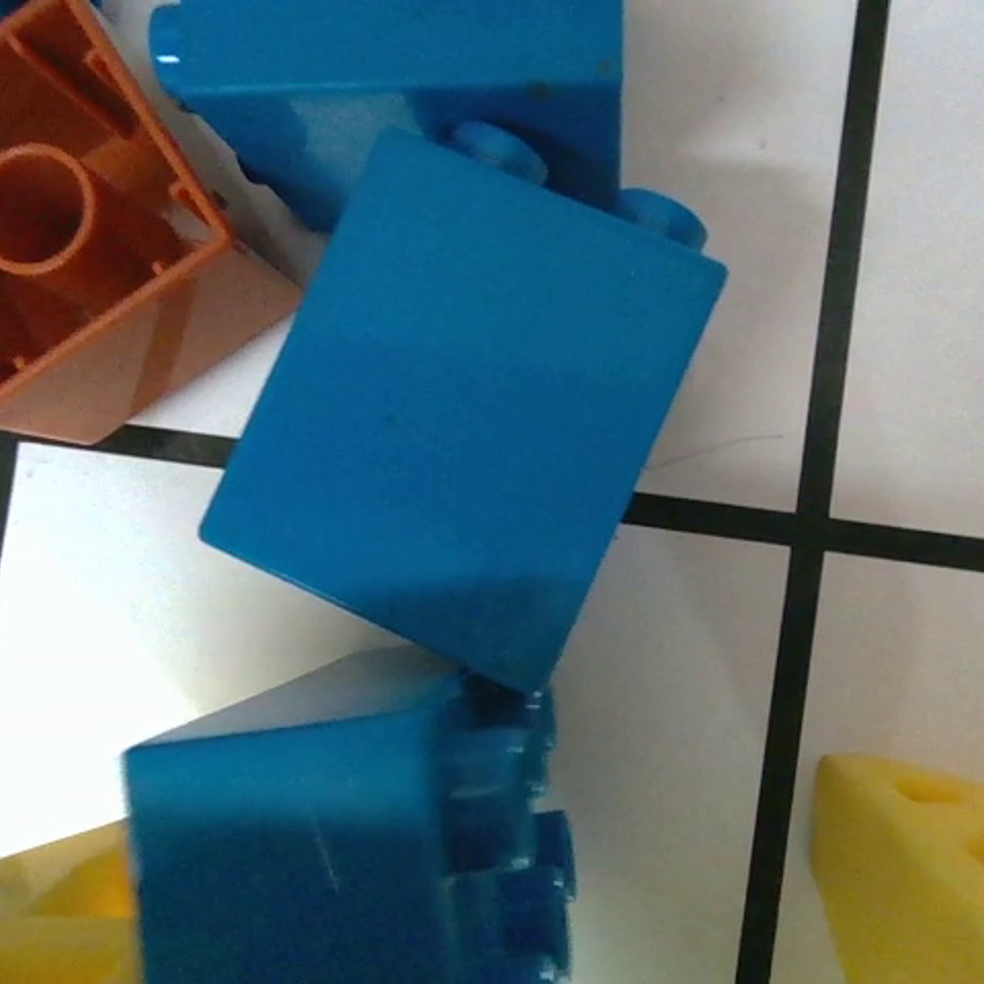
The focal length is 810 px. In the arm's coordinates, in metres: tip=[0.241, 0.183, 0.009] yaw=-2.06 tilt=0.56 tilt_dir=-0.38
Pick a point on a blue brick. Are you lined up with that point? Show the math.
Blue brick: at (300, 821)
Spot straight below the gripper: (583, 796)
Error right in the image ≈ -0.015 m
Error up in the image ≈ 0.010 m (measured in the arm's xy plane; from this camera angle, the point appears below the landing spot)
Image right, in the arm's axes = (cos(yaw), sin(yaw)) = (cos(-2.06), sin(-2.06)) = (-0.470, -0.883)
Image up, in the arm's axes = (-sin(yaw), cos(yaw)) = (0.883, -0.470)
Move = error right × image right + error up × image up = -0.015 × (-0.470, -0.883) + 0.010 × (0.883, -0.470) = (0.016, 0.009) m
Goal = tip + move = (0.241, 0.183) + (0.016, 0.009) = (0.257, 0.192) m
Distance to move = √(0.016² + 0.009²) = 0.018 m
Lined up (within 0.02 m)? 0.018 < 0.02, so yes
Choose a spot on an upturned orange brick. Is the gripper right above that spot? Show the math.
Upturned orange brick: at (64, 226)
Spot straight below the gripper: (583, 796)
Error right in the image ≈ -0.053 m
Error up in the image ≈ 0.063 m
Image right, in the arm's axes = (cos(yaw), sin(yaw)) = (cos(-2.06), sin(-2.06)) = (-0.470, -0.883)
Image up, in the arm's axes = (-sin(yaw), cos(yaw)) = (0.883, -0.470)
Move = error right × image right + error up × image up = -0.053 × (-0.470, -0.883) + 0.063 × (0.883, -0.470) = (0.081, 0.017) m
Goal = tip + move = (0.241, 0.183) + (0.081, 0.017) = (0.322, 0.200) m
Distance to move = √(0.081² + 0.017²) = 0.083 m
Lined up (within 0.02 m)? 0.083 ≥ 0.02, so no
